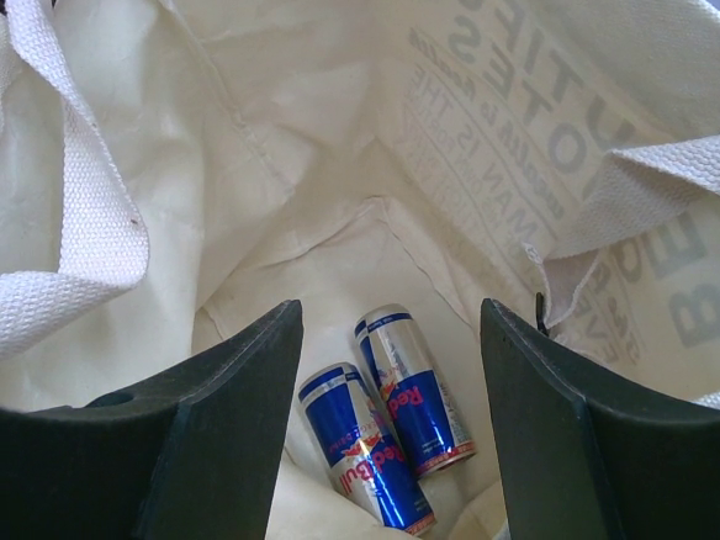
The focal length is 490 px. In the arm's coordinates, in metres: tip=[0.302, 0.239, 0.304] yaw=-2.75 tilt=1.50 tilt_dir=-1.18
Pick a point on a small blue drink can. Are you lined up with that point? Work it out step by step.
Small blue drink can: at (371, 472)
Spot straight below the gripper: (366, 475)
Gap right in the picture ≈ 0.003 m
Gap up in the picture ≈ 0.002 m
Picture right, in the arm's axes = (cos(yaw), sin(yaw)) = (cos(-2.75), sin(-2.75)) = (-0.924, -0.382)
Picture up, in the arm's axes = (-sin(yaw), cos(yaw)) = (0.382, -0.924)
Move = gap right * picture right + gap up * picture up = 0.003 * (-0.924, -0.382) + 0.002 * (0.382, -0.924) = (-0.002, -0.003) m
Goal = tip + move = (0.302, 0.239) + (-0.002, -0.003) = (0.300, 0.236) m
Length of the move = sqrt((-0.002)^2 + (-0.003)^2) = 0.004 m
Lined up (within 0.02 m)? 0.004 < 0.02, so yes
